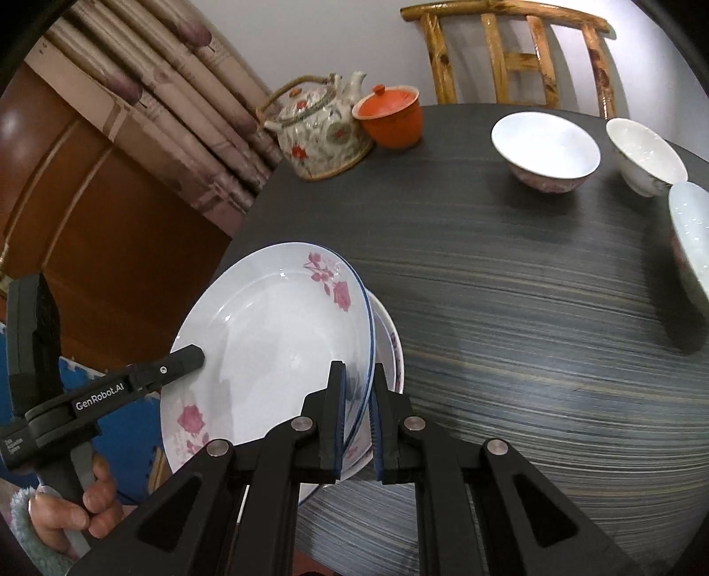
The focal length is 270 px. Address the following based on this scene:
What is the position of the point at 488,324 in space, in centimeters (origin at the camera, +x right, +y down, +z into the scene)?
(10.4, 1.8, 19.2)

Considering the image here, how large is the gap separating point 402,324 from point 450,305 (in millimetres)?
43

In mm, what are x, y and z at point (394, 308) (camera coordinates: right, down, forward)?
(36, 7, 233)

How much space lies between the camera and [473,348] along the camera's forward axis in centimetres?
19.0

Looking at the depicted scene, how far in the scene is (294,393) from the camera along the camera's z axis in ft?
0.499

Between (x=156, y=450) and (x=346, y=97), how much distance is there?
45.22 inches

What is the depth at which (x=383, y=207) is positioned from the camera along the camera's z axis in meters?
0.288

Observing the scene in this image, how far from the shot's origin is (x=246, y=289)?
189 mm

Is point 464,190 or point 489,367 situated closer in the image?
point 489,367

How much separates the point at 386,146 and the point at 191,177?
1.878 feet

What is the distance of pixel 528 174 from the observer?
0.591 feet

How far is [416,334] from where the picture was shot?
215 mm

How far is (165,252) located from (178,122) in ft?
1.318

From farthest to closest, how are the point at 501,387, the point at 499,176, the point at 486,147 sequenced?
the point at 486,147
the point at 499,176
the point at 501,387

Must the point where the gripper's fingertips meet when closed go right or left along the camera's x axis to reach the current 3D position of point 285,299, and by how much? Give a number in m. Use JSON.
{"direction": "left", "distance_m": 0.045}

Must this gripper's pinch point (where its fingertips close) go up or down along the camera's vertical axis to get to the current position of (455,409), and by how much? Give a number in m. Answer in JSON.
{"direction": "down", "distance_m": 0.043}

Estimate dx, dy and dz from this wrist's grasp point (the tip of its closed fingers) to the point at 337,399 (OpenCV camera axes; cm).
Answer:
(-0.6, -0.2, -3.9)

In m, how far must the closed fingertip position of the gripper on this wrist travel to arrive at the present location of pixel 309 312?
0.052

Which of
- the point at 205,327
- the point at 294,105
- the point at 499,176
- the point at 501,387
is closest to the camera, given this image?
the point at 501,387

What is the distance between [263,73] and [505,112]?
68.9cm

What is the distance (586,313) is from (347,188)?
0.982ft

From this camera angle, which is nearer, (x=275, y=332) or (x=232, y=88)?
(x=275, y=332)

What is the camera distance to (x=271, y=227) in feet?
1.189

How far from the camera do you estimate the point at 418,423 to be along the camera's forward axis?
7.6cm

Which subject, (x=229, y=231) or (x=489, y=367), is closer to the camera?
(x=489, y=367)

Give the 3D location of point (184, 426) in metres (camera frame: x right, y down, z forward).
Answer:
(-0.122, 0.090, 0.154)

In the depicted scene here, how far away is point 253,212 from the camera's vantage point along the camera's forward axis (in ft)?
1.330
